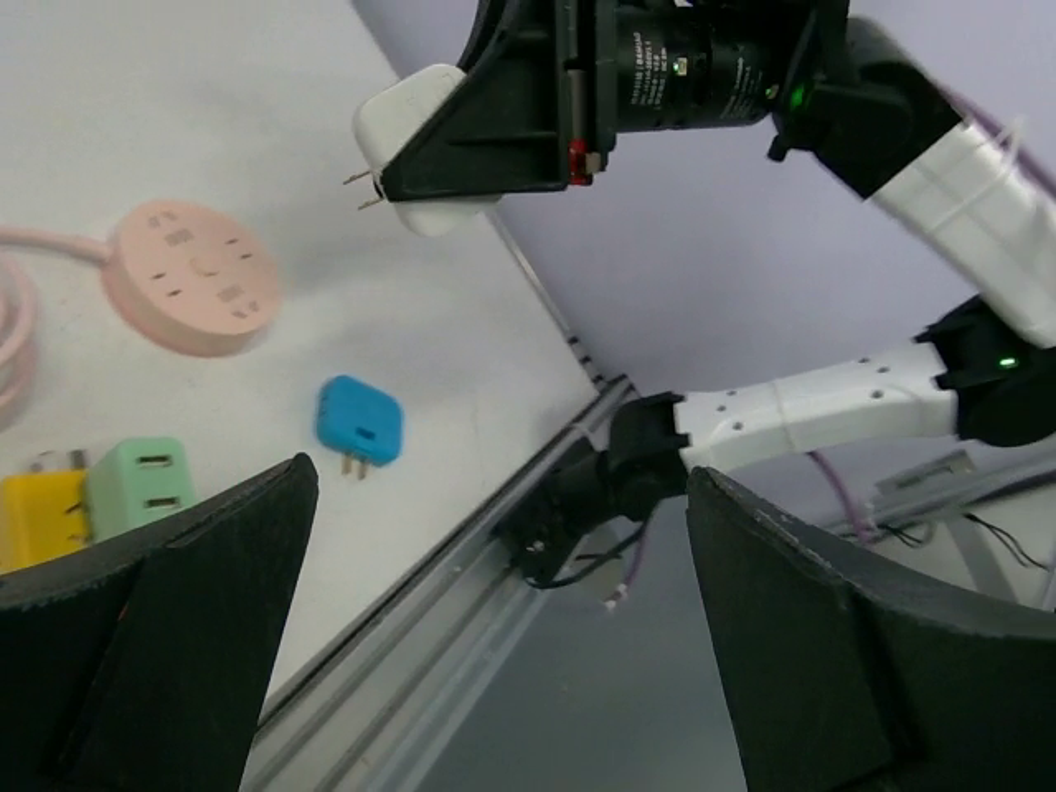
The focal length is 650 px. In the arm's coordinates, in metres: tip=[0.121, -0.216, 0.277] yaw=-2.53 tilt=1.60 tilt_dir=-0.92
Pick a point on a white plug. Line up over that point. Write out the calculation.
White plug: at (386, 122)
Spot straight below the gripper: (77, 709)
Gap right in the image ~ -0.038 m, after correcting for the viewing angle (in raw pixels, the point is right of the landing spot)
Gap up in the image ~ 0.181 m
Image right, in the arm's axes = (cos(yaw), sin(yaw)) = (cos(-2.53), sin(-2.53)) = (-0.819, -0.574)
Image up, in the arm's axes = (-sin(yaw), cos(yaw)) = (0.574, -0.819)
Move = gap right * image right + gap up * image up = -0.038 * (-0.819, -0.574) + 0.181 * (0.574, -0.819) = (0.135, -0.126) m
Target = tip + move = (0.121, -0.216) + (0.135, -0.126) = (0.256, -0.342) m
Length of the move = sqrt(0.135**2 + (-0.126)**2) = 0.185 m
Lined up before the move (within 0.02 m)? 0.185 >= 0.02, so no
